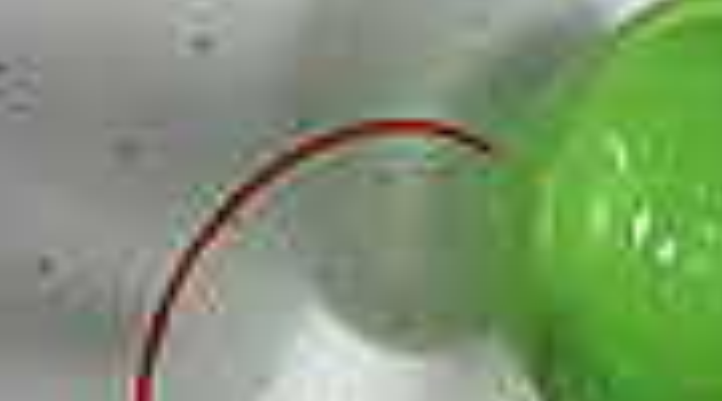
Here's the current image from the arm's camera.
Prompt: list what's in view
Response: shiny rounded object, curved line, dotted pale surface

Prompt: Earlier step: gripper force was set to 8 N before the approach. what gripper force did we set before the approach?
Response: The gripper force was set to 8 N.

Prompt: Quick one: depth of the spot near 669,228? Give it in cm. Tell me briefly.
Response: About 20.2 centimeters.

Prompt: Which is farther from the spot the photo was taken from, the spot at pixel 324,12 or the spot at pixel 525,44? Tell me briefly.
Response: The spot at pixel 525,44 lies farther out.

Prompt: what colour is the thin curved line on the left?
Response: The curved line is dark red.

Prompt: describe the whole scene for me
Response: A glossy green rounded object sits at the right edge, partly out of frame, on a pale grey surface with small black dots. A thin red arc curves from the lower left up toward it. The image is blurry, with soft shadows on the surface.

Prompt: closer one? the spot at pixel 356,84 / the spot at pixel 661,316
Tell me briefly.
Response: The nearer one is the spot at pixel 356,84.

